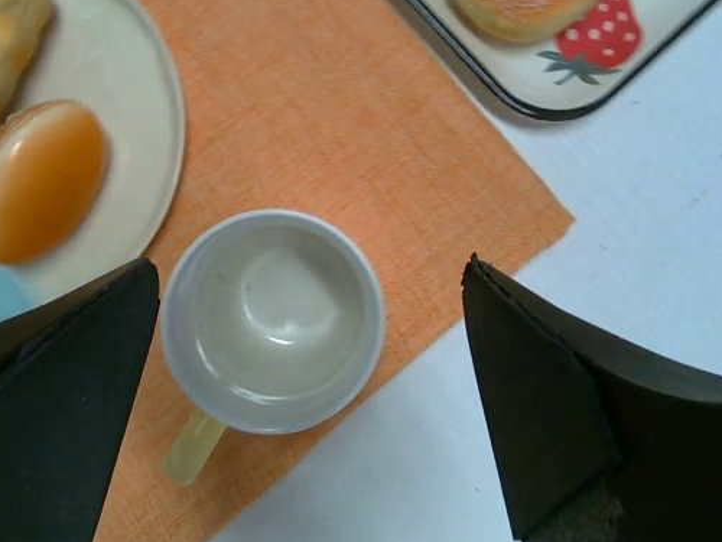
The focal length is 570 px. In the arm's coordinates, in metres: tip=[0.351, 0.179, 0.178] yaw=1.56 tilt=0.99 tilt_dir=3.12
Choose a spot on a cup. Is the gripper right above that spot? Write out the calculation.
Cup: pixel (273, 308)
Where the gripper would land: (316, 271)
Gap right in the picture: about -0.022 m
Gap up in the picture: about -0.019 m
Picture right, in the arm's axes = (cos(yaw), sin(yaw)) = (cos(1.56), sin(1.56)) = (0.011, 1.000)
Picture up, in the arm's axes = (-sin(yaw), cos(yaw)) = (-1.000, 0.011)
Move = gap right * picture right + gap up * picture up = -0.022 * (0.011, 1.000) + (-0.019) * (-1.000, 0.011) = (0.019, -0.022) m
New position = tip + move = (0.351, 0.179) + (0.019, -0.022) = (0.370, 0.157) m
Length of the move = sqrt(0.019^2 + (-0.022)^2) = 0.029 m
Lined up (within 0.02 m)? 0.029 >= 0.02, so no
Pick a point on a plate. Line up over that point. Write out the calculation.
Plate: pixel (104, 57)
Where the gripper would land: (316, 271)
Gap right in the picture: about -0.115 m
Gap up in the picture: about 0.114 m
Picture right, in the arm's axes = (cos(yaw), sin(yaw)) = (cos(1.56), sin(1.56)) = (0.011, 1.000)
Picture up, in the arm's axes = (-sin(yaw), cos(yaw)) = (-1.000, 0.011)
Move = gap right * picture right + gap up * picture up = -0.115 * (0.011, 1.000) + 0.114 * (-1.000, 0.011) = (-0.115, -0.114) m
New position = tip + move = (0.351, 0.179) + (-0.115, -0.114) = (0.236, 0.065) m
Length of the move = sqrt((-0.115)^2 + (-0.114)^2) = 0.162 m
Lined up to begin with (within 0.02 m)? 0.162 >= 0.02, so no
